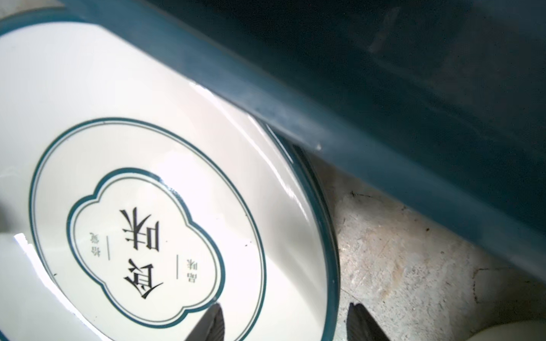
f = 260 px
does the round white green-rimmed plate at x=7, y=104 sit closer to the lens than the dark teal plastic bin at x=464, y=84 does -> no
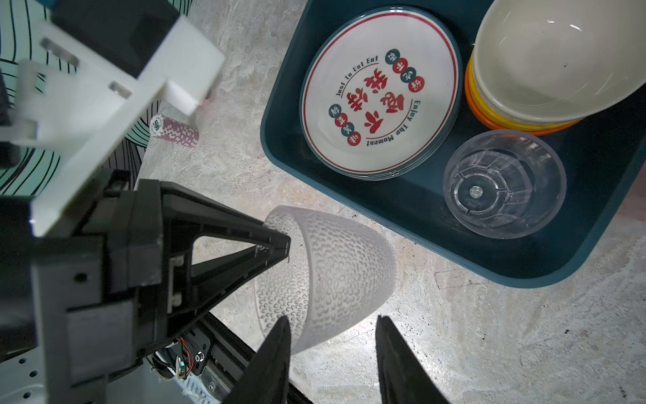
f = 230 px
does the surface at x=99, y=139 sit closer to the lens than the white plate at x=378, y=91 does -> yes
